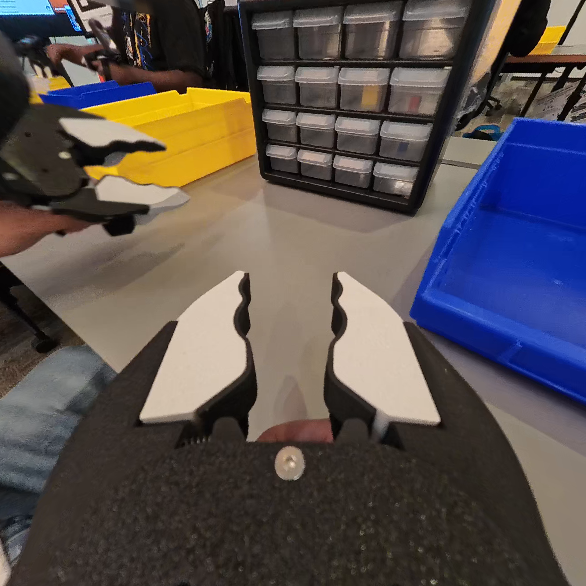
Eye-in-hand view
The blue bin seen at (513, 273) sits 25.9 centimeters from the camera.
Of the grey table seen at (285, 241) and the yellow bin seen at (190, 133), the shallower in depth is the grey table.
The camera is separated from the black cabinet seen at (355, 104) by 29.8 centimeters.
